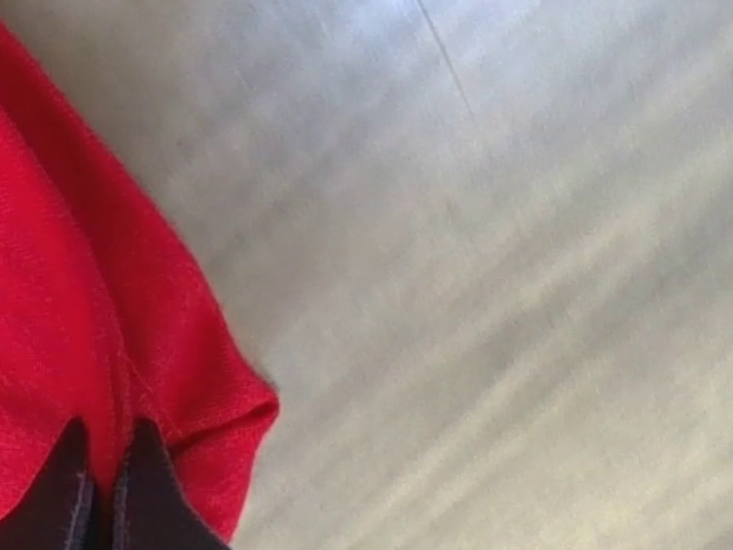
Between the spot at pixel x=64, y=133 and the spot at pixel x=684, y=384, which is nearer the lens?
Answer:
the spot at pixel x=64, y=133
Which is nearer in depth, the spot at pixel x=637, y=74 or the spot at pixel x=640, y=457?
Answer:
the spot at pixel x=637, y=74
distance camera the spot at pixel x=281, y=135
Answer:
13.1cm
